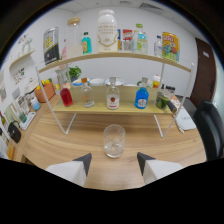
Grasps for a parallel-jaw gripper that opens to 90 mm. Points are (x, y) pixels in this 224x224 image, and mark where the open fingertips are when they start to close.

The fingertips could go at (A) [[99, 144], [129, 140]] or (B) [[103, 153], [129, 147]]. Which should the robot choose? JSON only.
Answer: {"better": "A", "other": "slips"}

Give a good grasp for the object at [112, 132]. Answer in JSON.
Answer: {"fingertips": [[100, 138], [128, 138]]}

